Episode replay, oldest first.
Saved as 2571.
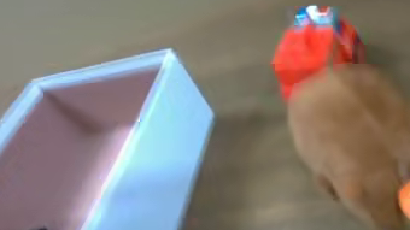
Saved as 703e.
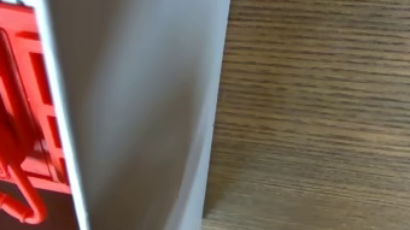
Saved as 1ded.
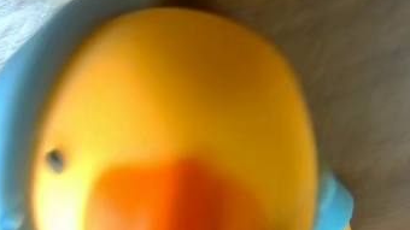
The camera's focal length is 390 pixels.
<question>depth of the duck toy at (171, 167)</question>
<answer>That's 69 mm.</answer>
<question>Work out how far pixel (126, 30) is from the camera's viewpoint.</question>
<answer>78 mm.</answer>
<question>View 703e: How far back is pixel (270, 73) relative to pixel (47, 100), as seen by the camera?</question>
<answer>by 66 mm</answer>
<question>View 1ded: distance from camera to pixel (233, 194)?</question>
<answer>Pixel (233, 194) sits about 70 mm away.</answer>
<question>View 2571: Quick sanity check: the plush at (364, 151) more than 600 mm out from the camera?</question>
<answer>No</answer>
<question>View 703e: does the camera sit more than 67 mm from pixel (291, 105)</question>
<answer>Yes</answer>
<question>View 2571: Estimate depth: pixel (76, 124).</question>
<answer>Roughly 494 mm.</answer>
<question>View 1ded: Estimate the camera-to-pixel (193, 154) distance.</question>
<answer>70 mm.</answer>
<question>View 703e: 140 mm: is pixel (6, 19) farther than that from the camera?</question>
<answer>No</answer>
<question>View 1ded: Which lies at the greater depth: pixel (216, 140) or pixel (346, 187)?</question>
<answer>The more distant is pixel (346, 187).</answer>
